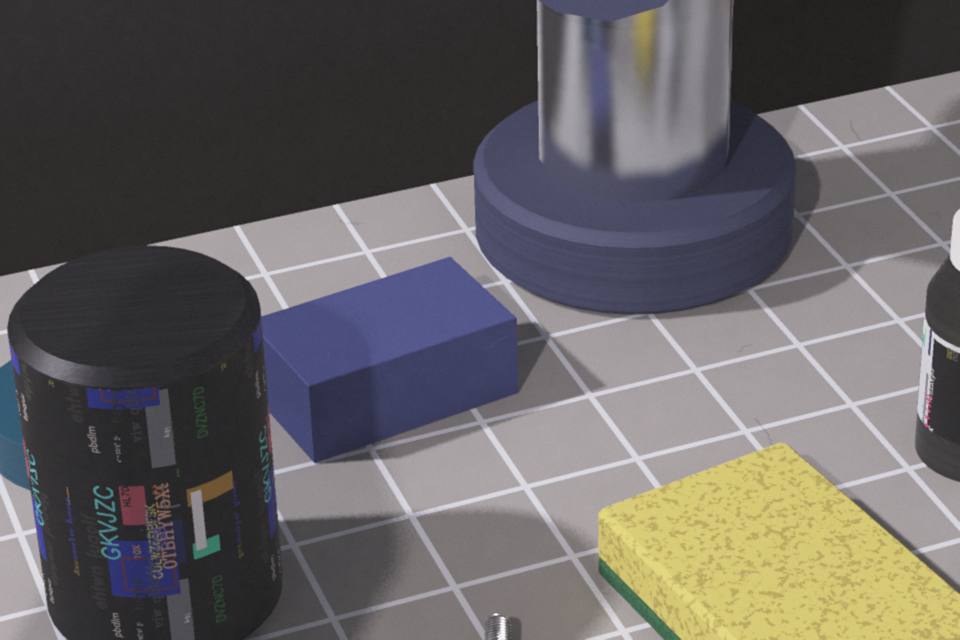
Q: If you measured from the camera, how much farther would the block located at 387,358 be than the can located at 148,446?
A) 28 cm B) 13 cm
A: B)
Q: If you measured from the camera, how much farther would the spot at 477,263 be than the spot at 941,634?
A) 94 cm B) 23 cm C) 46 cm
A: B)
Q: If you measured from the camera, how much farther would the spot at 285,22 be than the spot at 111,623?
A) 31 cm B) 64 cm
A: A)
Q: If you measured from the camera, how much farther would the spot at 1,477 be than the spot at 40,313?
A) 12 cm B) 6 cm
A: A)
Q: Compute the depth of the spot at 863,407 in camera coordinates.
A) 48 cm B) 13 cm C) 92 cm D) 25 cm
A: C)
Q: How far apart are the block located at 387,358 and the can located at 148,446 in real space, point to point?
A) 15 cm B) 8 cm
A: A)
Q: Find the distance between the spot at 111,623 and the spot at 863,407.
A) 28 cm B) 13 cm
A: A)
